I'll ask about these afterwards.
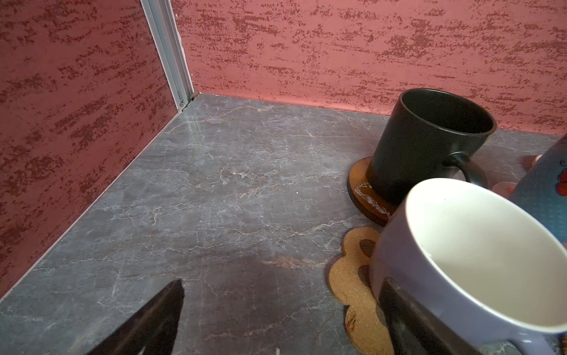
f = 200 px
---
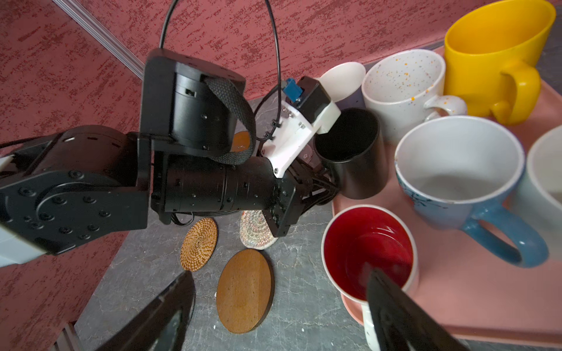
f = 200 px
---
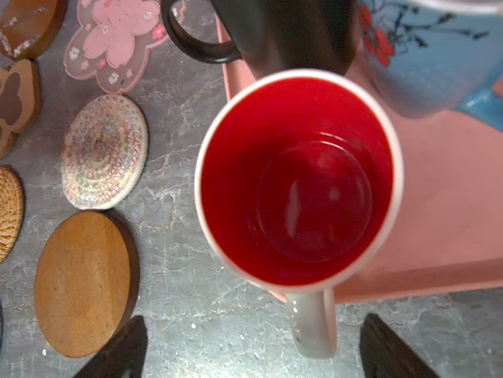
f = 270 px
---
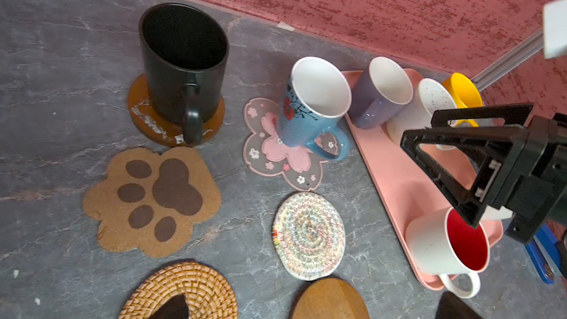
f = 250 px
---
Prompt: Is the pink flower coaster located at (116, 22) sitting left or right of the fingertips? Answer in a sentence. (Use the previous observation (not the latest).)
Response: With the gripper as reference, the pink flower coaster located at (116, 22) sits to the left.

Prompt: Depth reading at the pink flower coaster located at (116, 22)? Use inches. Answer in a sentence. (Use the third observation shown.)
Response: From where the picture was taken, the pink flower coaster located at (116, 22) is about 11 inches away.

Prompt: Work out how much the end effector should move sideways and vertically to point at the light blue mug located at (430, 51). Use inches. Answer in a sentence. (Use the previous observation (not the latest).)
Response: To aim the arm at the light blue mug located at (430, 51), jog it 3 inches to the right and 3 inches up.

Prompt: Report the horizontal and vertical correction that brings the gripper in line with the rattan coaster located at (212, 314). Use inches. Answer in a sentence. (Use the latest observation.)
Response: Aligning the claw with the rattan coaster located at (212, 314) in the tool frame takes 4 inches to the left and 6 inches down.

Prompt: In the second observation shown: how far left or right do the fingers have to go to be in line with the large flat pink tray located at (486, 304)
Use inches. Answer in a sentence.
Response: The lateral offset of the large flat pink tray located at (486, 304) from the gripper fingertips is 8 inches to the right.

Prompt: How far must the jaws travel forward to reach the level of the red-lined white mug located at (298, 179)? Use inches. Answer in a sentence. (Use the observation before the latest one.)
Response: Projected onto the approach axis, the distance from the fingertips to the red-lined white mug located at (298, 179) comes to 4 inches.

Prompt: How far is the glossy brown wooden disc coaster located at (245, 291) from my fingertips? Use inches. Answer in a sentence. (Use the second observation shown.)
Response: The separation between the fingertips and the glossy brown wooden disc coaster located at (245, 291) measures 10 inches.

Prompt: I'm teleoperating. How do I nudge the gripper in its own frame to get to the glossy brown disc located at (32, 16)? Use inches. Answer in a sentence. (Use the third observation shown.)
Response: For the jaws to reach the glossy brown disc located at (32, 16), they need to travel 10 inches to the left, 4 inches up and 13 inches forward.

